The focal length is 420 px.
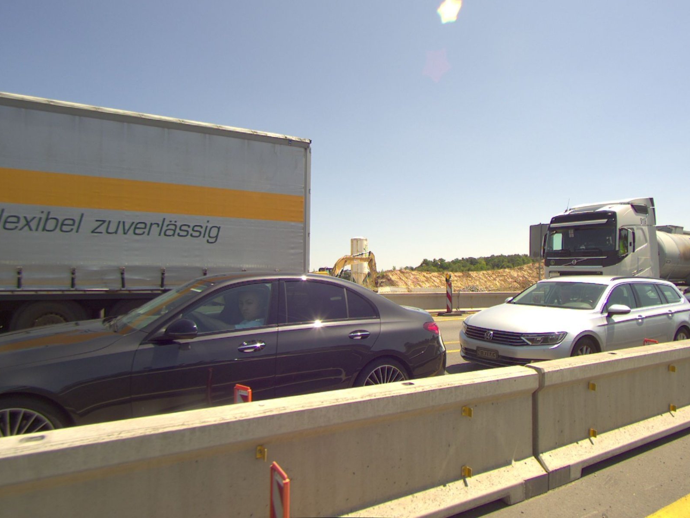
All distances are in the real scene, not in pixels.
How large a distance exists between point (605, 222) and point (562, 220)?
4.44 feet

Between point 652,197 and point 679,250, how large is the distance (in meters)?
3.19

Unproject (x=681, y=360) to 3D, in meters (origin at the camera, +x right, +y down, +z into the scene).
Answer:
(3.43, 0.99, 4.31)

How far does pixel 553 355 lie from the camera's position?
5358 millimetres

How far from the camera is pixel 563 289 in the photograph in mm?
7406

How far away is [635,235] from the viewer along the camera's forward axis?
13.3m

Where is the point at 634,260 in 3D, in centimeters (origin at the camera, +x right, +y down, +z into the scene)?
(908, 4, 1330)

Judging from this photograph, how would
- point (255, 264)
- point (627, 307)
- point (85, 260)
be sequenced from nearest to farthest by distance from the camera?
1. point (627, 307)
2. point (85, 260)
3. point (255, 264)

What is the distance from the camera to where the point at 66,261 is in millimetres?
6789

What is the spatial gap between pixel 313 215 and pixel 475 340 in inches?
164

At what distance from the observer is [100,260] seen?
6983 mm

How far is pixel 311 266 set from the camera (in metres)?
8.64

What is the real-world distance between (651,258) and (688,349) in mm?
12623

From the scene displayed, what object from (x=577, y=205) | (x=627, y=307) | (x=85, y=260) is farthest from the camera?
(x=577, y=205)

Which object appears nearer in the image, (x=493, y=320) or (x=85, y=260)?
(x=493, y=320)

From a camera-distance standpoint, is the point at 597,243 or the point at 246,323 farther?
the point at 597,243

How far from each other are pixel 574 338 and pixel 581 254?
9328 millimetres

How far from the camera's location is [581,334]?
5.82 meters

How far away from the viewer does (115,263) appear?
708 cm

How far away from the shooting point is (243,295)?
12.9 feet

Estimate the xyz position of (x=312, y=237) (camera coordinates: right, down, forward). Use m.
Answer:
(-0.65, -0.43, 8.64)

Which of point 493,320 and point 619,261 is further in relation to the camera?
point 619,261

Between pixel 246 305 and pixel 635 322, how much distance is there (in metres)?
4.76
